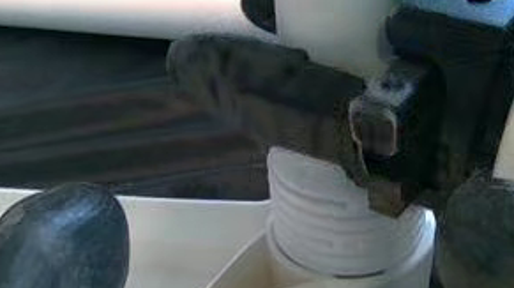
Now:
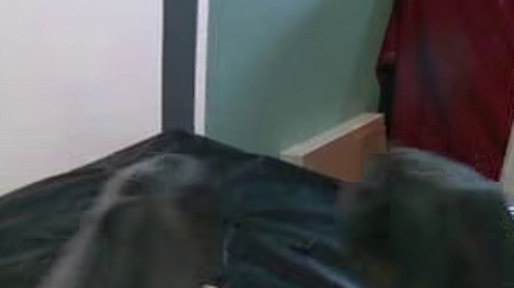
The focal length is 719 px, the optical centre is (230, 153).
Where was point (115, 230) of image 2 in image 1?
on the gripper
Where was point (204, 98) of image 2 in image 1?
out of view
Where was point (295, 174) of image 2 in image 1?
out of view
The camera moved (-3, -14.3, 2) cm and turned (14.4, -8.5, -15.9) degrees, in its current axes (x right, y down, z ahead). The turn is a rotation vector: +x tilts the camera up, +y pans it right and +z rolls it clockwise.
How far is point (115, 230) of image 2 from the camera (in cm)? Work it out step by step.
Match in image 1: it moves with the camera, so can't triangulate
Depth: about 7.7 cm
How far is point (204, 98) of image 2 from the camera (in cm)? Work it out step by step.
Match in image 1: out of view, so can't triangulate
Depth: about 118.2 cm
